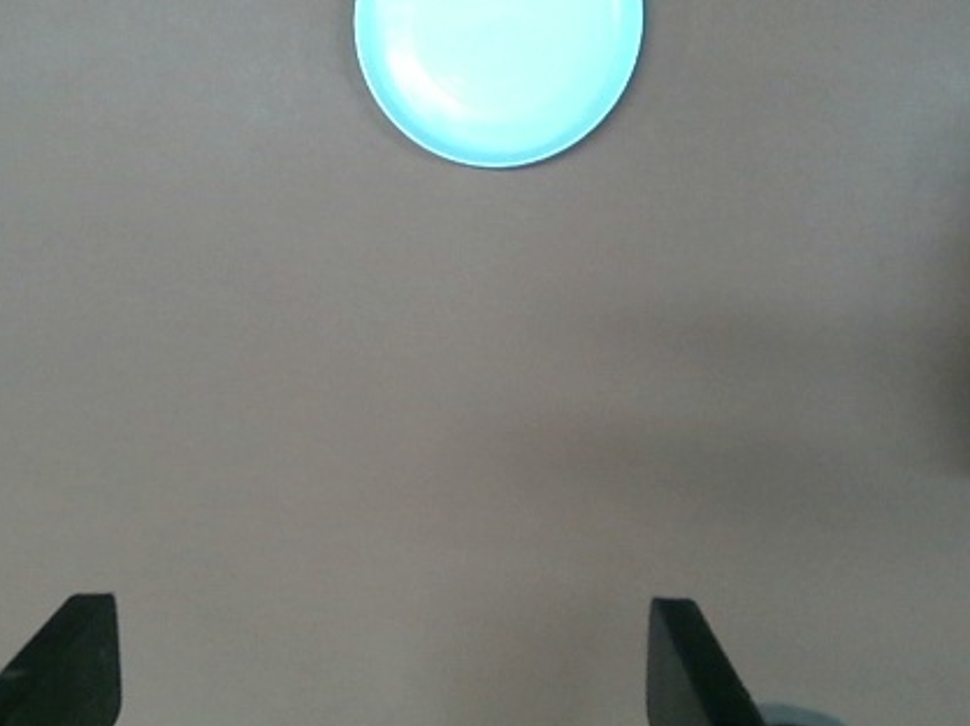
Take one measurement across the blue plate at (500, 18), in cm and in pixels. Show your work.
Real size ≈ 18.3 cm
Endpoints: (356, 18), (641, 18)
Apparent size = 641 - 356 = 285 px
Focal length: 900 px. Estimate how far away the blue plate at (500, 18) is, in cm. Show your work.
Depth = focal length × real size / apparent size = 900 × 18.3 / 285 = 57.8 cm
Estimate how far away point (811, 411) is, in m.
0.618
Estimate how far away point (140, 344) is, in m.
0.647
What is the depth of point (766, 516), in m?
0.631
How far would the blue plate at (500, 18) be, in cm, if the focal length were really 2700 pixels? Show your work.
Depth = focal length × real size / apparent size = 2700 × 18.3 / 285 = 173.4 cm
